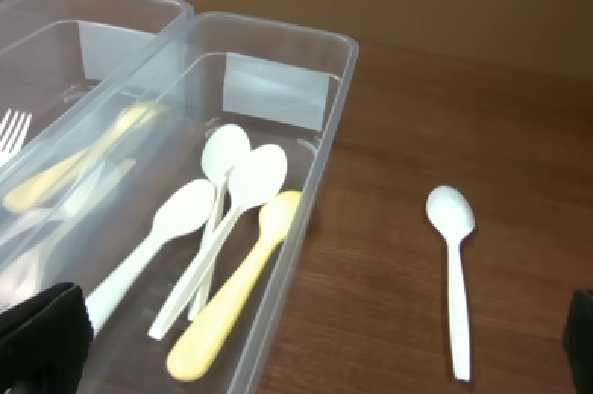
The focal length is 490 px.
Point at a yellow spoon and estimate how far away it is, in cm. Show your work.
Pixel: (137, 115)
Edge pixels: (8, 209), (156, 103)
Span in pixels = sqrt((156 - 8)**2 + (209 - 103)**2) = 182 px
Actual span ~ 12.7 cm
Depth = focal length * actual span / span in pixels = 490 * 12.7 / 182 = 34.2 cm
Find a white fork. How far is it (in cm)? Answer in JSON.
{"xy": [12, 131], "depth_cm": 39.2}
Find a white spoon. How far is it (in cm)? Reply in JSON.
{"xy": [449, 212], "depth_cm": 37.5}
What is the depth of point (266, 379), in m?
0.26
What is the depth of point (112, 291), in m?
0.28
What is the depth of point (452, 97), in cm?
53.9
